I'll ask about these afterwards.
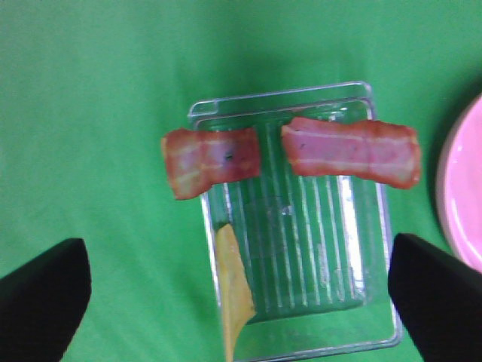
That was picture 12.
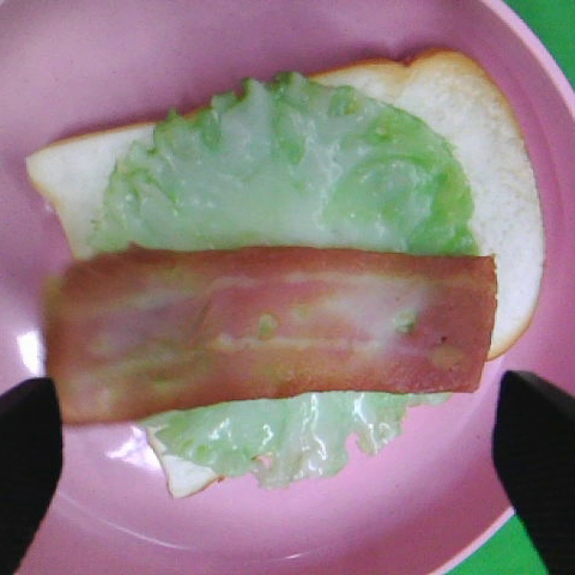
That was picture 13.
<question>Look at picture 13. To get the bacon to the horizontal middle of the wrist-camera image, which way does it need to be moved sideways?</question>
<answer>Right</answer>
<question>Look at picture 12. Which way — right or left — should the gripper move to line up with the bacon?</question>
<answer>Right</answer>
